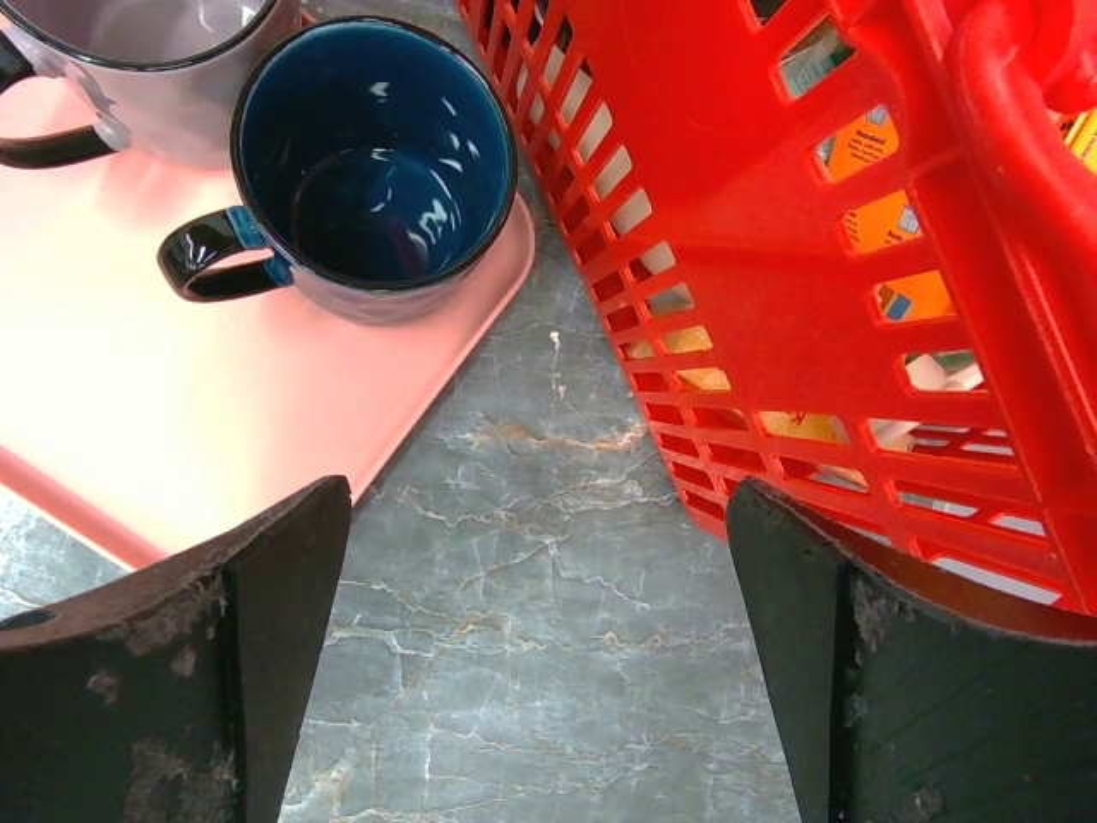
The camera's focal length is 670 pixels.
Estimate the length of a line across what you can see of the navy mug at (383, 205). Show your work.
Actual size ≈ 8.3 cm
Opposite edges: (233, 127), (481, 256)
Apparent size = √((481 - 233)² + (256 - 127)²) = 280 px
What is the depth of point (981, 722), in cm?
6.4
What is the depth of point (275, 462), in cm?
27.7
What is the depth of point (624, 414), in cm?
32.3
